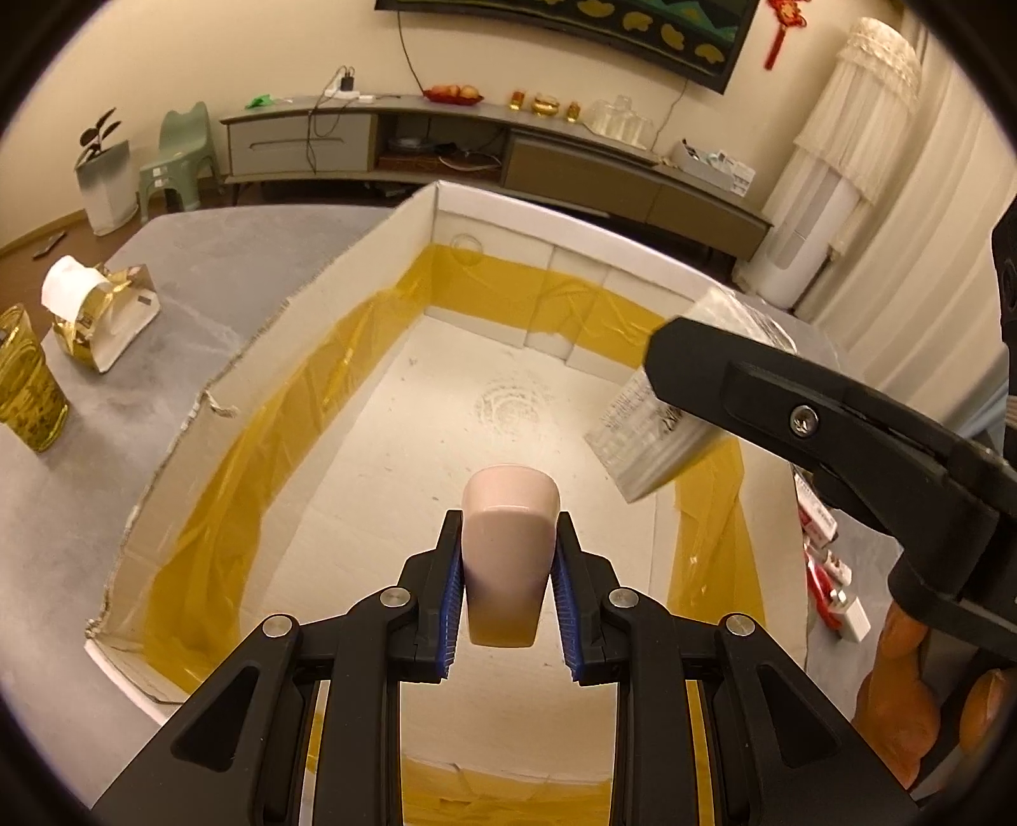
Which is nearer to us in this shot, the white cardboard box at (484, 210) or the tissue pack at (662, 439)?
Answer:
The tissue pack is closer to the camera.
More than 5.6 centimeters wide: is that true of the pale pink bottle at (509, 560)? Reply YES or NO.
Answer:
NO.
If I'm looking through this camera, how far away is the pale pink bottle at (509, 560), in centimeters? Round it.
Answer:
Estimated at 9 centimeters.
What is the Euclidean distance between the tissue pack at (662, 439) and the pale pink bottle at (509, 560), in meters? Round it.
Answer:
Looks like 0.05 meters.
